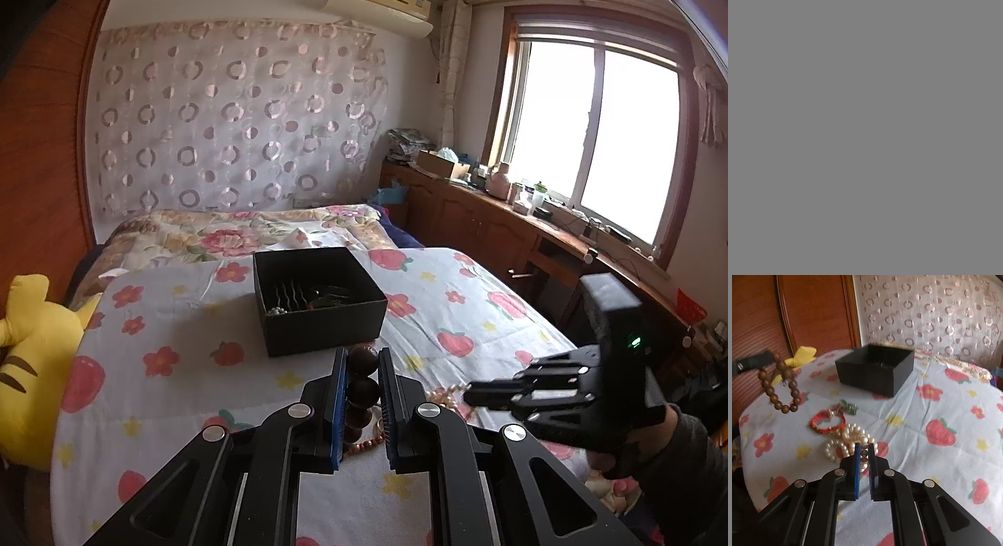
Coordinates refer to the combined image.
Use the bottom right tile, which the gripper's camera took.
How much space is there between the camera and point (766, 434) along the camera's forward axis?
0.188 metres

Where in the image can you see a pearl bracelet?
(851, 442)

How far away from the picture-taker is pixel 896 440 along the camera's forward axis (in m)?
0.161

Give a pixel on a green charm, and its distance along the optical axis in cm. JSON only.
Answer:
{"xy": [851, 408], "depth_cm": 20.8}

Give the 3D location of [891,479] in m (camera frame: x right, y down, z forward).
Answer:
(0.015, 0.042, 0.068)

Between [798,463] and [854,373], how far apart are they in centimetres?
18.0

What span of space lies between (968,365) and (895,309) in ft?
4.584

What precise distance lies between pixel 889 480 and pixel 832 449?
0.343 ft

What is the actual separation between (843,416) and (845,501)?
0.416 ft

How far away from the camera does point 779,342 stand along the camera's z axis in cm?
64.6

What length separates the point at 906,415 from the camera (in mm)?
191

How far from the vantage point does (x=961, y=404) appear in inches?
7.73

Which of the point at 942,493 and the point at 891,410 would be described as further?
the point at 891,410

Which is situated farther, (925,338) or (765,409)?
(925,338)

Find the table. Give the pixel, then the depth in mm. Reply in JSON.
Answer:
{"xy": [958, 410], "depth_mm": 186}

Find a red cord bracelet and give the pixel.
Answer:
(827, 422)

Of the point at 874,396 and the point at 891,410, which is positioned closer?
the point at 891,410

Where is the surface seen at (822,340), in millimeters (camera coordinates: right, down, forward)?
(-382, -608, 943)

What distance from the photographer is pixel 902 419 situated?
7.32 inches

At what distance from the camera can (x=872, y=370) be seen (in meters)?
0.207

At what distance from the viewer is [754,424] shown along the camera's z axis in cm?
21.1
